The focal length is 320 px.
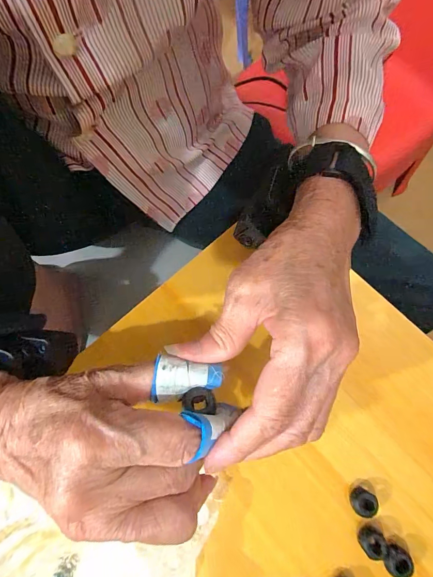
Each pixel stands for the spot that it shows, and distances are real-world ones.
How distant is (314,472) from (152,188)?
0.281 m

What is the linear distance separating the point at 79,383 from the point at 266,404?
93 mm

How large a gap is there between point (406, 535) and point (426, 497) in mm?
29

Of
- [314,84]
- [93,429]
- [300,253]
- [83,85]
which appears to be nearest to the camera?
[93,429]

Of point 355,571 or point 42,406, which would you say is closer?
point 42,406

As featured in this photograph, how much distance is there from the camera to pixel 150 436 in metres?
0.137

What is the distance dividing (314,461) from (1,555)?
22.3cm

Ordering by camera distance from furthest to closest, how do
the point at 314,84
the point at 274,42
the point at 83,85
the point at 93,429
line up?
the point at 274,42 > the point at 314,84 > the point at 83,85 > the point at 93,429

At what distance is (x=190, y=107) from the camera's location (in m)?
0.282

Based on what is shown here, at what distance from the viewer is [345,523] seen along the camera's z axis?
0.744 ft

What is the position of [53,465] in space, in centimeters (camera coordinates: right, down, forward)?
(-6.7, 7.2, 13.1)

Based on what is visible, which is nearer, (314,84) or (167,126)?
(314,84)

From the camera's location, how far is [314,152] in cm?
19.8

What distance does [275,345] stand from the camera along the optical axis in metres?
0.144

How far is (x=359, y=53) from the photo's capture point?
206 mm

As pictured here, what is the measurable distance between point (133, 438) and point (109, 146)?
219 mm

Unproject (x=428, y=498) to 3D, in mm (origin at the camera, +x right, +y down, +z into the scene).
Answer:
(151, 150, 232)

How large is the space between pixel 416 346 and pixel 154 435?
229 mm

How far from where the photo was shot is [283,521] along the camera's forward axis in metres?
0.229

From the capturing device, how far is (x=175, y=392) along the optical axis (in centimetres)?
16.4

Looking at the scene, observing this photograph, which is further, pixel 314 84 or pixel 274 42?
pixel 274 42

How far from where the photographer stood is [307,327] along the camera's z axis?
14.0 cm

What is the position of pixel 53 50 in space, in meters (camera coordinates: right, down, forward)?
(-0.088, -0.129, 0.168)
